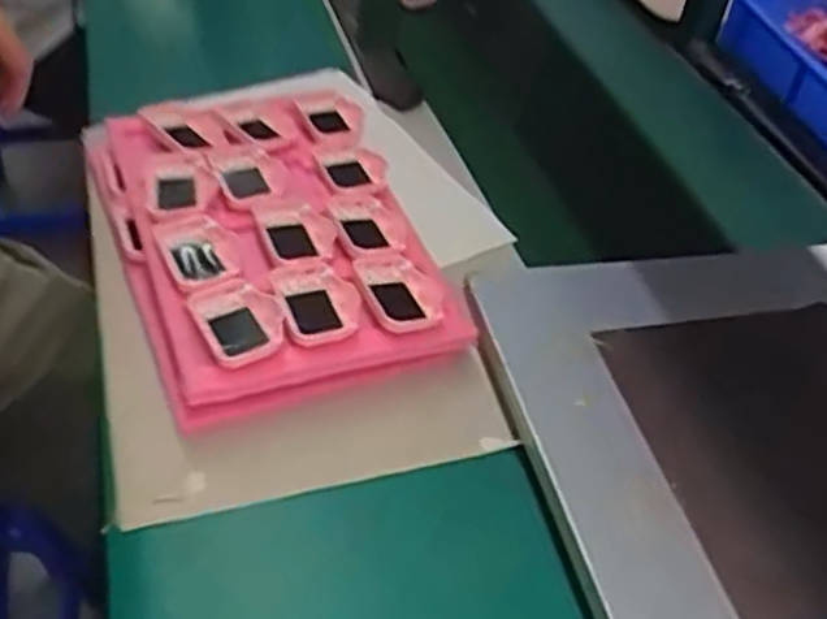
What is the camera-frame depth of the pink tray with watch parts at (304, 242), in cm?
79.3
